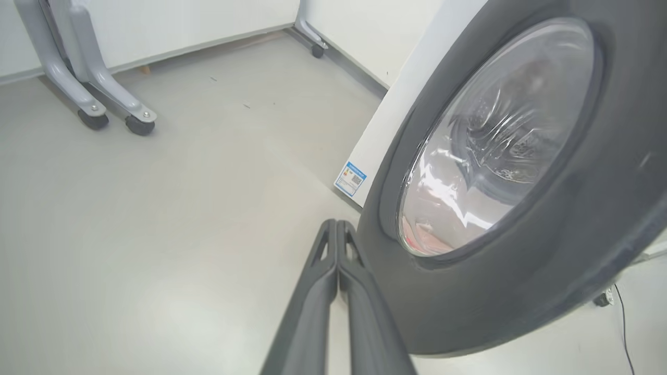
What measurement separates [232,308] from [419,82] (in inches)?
20.74

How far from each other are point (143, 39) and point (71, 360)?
730 millimetres

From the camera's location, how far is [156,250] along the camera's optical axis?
0.443 metres

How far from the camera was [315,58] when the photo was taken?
3.381 ft

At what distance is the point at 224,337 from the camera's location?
437mm

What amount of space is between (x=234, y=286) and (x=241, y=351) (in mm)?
113

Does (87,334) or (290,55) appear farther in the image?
(290,55)

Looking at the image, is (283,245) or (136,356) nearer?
(136,356)

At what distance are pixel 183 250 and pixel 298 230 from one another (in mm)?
240

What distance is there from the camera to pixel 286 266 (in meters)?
0.547

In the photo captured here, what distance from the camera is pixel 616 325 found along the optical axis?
958mm

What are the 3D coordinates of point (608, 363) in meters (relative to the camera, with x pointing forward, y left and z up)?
(0.833, -0.969, -0.577)

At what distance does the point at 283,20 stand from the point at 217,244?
956 millimetres

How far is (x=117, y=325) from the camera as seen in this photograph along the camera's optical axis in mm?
373

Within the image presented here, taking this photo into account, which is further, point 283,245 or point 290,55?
point 290,55

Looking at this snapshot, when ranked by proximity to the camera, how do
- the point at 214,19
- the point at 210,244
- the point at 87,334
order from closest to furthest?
the point at 87,334
the point at 210,244
the point at 214,19

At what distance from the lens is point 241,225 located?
1.763 feet

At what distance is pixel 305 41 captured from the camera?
1091mm

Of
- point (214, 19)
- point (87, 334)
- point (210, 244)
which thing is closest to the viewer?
point (87, 334)

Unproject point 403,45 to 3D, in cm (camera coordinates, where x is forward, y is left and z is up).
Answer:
(92.9, -25.3, 57.7)

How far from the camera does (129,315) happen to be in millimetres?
385

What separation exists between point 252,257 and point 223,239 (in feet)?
0.223

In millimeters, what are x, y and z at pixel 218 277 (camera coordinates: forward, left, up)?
(471, 217, -145)
